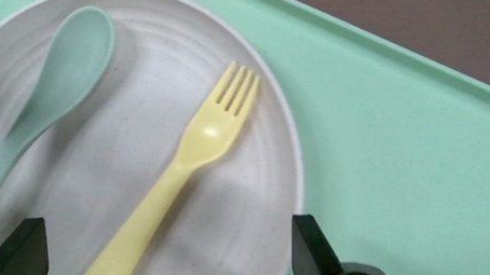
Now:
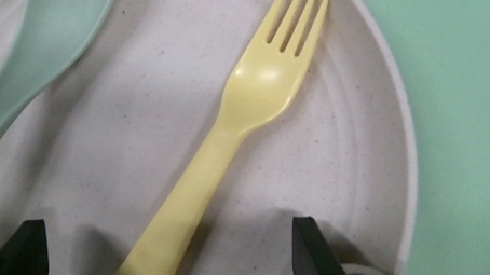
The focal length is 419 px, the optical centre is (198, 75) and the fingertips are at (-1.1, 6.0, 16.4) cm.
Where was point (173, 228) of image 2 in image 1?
[137, 231]
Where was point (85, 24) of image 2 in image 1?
[87, 77]
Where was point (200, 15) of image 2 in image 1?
[171, 77]
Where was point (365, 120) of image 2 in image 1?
[277, 166]
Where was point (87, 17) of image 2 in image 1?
[89, 72]
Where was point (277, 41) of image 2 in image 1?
[223, 103]
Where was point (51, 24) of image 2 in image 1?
[62, 74]
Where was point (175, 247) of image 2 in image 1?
[138, 245]
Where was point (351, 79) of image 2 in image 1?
[271, 135]
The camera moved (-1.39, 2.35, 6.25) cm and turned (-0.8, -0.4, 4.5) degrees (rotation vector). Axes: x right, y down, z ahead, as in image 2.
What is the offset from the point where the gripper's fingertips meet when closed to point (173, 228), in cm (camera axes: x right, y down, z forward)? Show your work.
Match in image 1: (137, 231)
Lens distortion: small
Without the rotation = (137, 231) rotated by (0.8, 0.4, -4.5) degrees = (152, 228)
Disparity in x = 152 - 173 = -21 px
Pixels from centre = 152 - 198 = -46 px
Depth = (focal length * move right - pixels from centre * move ahead) / disparity = (419 * (-1.39) - (-46) * 6.25) / (-21) = (-582.41 - (-287.5)) / (-21) = -294.91 / (-21) = 14.0 cm
Right of the camera = (x - centre x) * depth / focal length = (173 - 198) * 14.0 / 419 = -0.8 cm
Down from the camera = (y - centre y) * depth / focal length = (228 - 75) * 14.0 / 419 = 5.1 cm
From the fingertips = (right, down, depth) - fingertips = (-0.8, 5.1, 14.0) - (-1.1, 6.0, 16.4) = (0.3, -0.9, -2.4) cm
If I closed now, would that point be between the fingertips? maybe
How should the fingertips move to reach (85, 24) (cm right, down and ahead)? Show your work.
Match in image 1: (87, 77)
Lens distortion: small
Without the rotation = (87, 77) rotated by (0.8, 0.4, -4.5) degrees = (90, 80)
Disparity in y = 80 - 24 = 56 px
Pixels from centre = 80 - 75 = 5 px
Depth = (focal length * move down - pixels from centre * move ahead) / disparity = (419 * 2.35 - 5 * 6.25) / 56 = (984.65 - 31.25) / 56 = 953.4 / 56 = 17.0 cm
Right of the camera = (x - centre x) * depth / focal length = (85 - 198) * 17.0 / 419 = -4.6 cm
Down from the camera = (y - centre y) * depth / focal length = (24 - 75) * 17.0 / 419 = -2.1 cm
From the fingertips = (right, down, depth) - fingertips = (-4.6, -2.1, 17.0) - (-1.1, 6.0, 16.4) = (-3.5, -8.1, 0.6) cm
If I closed now, would that point be between the fingertips? no
